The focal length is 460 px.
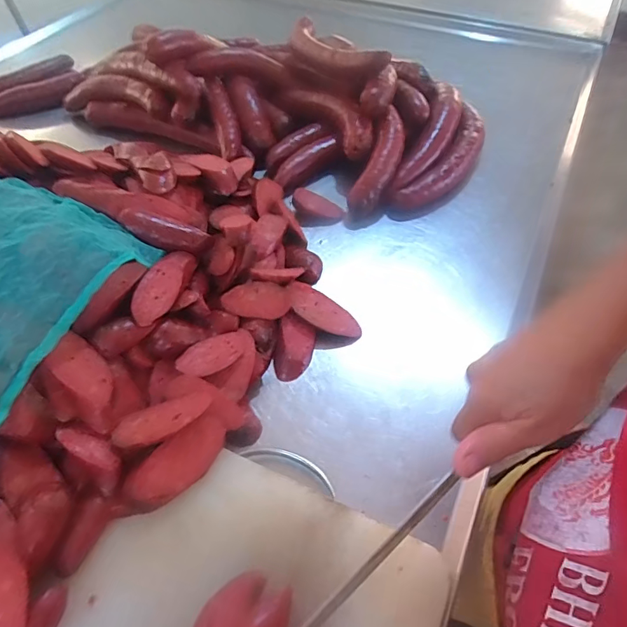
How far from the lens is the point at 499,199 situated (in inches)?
25.51

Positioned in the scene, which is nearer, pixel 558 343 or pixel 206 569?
pixel 558 343

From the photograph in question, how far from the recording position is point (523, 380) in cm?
28.0

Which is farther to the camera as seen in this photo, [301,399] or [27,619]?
[301,399]

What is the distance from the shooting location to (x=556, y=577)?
0.782ft

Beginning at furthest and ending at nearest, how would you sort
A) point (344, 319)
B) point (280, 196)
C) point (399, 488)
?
point (280, 196)
point (344, 319)
point (399, 488)

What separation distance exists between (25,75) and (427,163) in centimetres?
74.1

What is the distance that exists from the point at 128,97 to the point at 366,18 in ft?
2.229

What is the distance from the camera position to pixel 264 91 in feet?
2.424

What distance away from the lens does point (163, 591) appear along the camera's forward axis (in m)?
0.335

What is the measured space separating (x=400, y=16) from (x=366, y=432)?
3.456 ft

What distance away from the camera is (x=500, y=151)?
0.717m

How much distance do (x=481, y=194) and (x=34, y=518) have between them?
0.629m

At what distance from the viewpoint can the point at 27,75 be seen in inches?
32.85

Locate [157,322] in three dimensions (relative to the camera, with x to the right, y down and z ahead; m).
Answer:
(-0.138, 0.008, 0.407)

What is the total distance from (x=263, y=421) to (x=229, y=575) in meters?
0.134

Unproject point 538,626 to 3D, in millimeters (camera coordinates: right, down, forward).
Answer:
(111, 154, 227)

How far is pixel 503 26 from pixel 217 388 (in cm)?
104.9

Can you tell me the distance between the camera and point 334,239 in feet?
1.963

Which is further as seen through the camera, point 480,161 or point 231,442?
point 480,161

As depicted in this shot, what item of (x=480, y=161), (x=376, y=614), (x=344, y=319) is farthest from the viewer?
(x=480, y=161)

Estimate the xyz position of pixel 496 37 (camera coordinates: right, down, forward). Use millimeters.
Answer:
(407, -615, 1025)

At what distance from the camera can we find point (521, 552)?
26.2 cm
